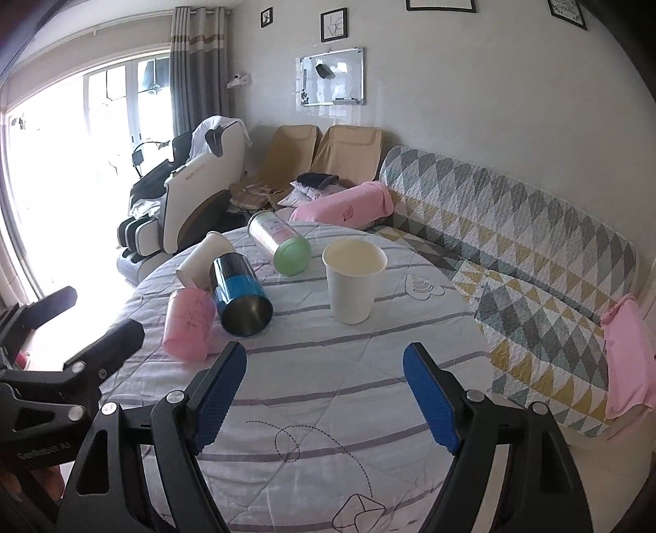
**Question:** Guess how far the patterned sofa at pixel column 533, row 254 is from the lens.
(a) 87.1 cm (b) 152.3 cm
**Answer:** a

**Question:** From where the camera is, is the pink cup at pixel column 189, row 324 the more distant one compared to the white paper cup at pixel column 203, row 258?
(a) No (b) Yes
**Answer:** a

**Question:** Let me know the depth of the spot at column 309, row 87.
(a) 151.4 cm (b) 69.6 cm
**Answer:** a

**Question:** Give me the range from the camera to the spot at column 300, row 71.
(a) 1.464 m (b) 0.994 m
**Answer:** a

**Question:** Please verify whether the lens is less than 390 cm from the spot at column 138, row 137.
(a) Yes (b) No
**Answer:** a

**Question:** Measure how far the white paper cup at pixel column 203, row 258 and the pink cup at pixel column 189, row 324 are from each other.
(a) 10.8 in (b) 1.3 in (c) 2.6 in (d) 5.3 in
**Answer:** d

